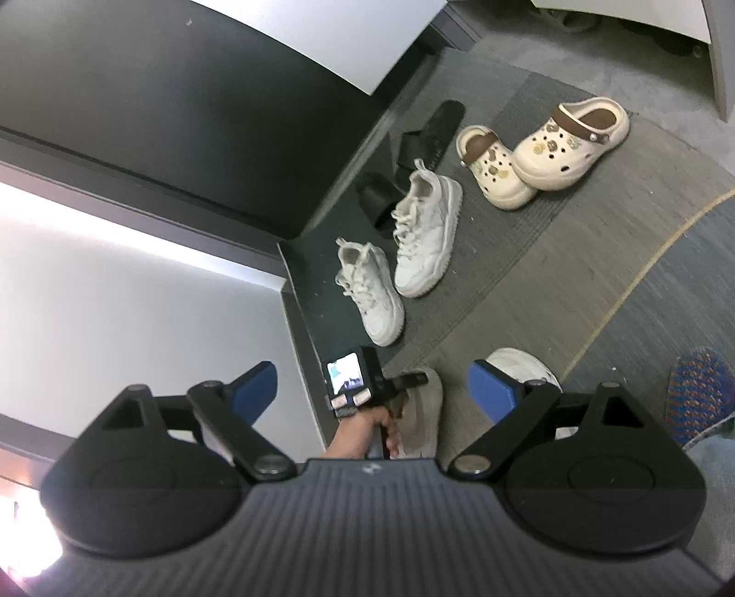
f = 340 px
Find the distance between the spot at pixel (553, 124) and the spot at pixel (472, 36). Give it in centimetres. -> 61.7cm
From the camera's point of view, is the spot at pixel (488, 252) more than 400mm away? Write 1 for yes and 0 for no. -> 1
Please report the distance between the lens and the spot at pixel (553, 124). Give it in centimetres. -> 47.4cm
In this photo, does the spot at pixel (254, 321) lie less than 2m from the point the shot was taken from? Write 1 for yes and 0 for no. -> 1
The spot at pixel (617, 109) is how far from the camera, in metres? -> 0.443m
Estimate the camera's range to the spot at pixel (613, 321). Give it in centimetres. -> 43.8cm
